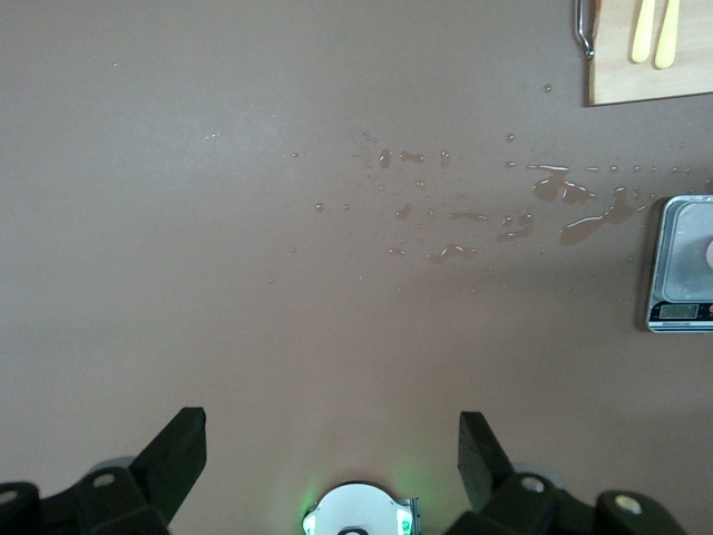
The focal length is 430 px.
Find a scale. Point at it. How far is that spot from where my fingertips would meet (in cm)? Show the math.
Where the fingertips would meet: pixel (332, 435), depth ≈ 16.4 cm
Scale: pixel (682, 283), depth ≈ 60.6 cm
Forward = object depth − fingertip depth = 60.6 − 16.4 = 44.2 cm
Right of the fingertips ≈ 46.7 cm
Down from the fingertips ≈ -4.6 cm
Straight-line distance = √(forward² + right² + down²) = √(44.2² + 46.7² + (-4.6)²) = 64.5 cm
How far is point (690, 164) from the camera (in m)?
0.602
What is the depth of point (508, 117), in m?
0.590
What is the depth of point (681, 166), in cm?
60.3
